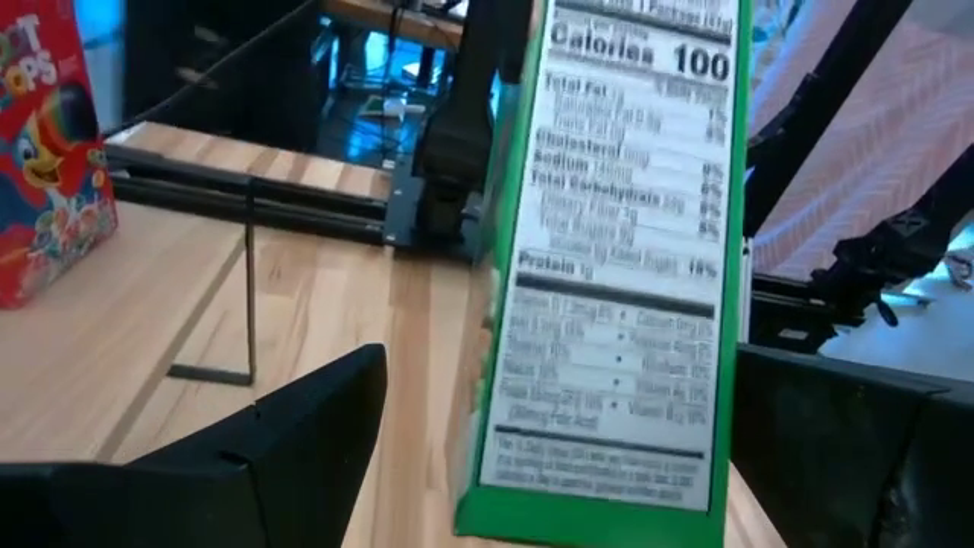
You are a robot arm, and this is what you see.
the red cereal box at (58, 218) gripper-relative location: left: 8.0 inches, then up: 0.3 inches, then forward: 4.6 inches
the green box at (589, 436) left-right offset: right: 0.2 inches
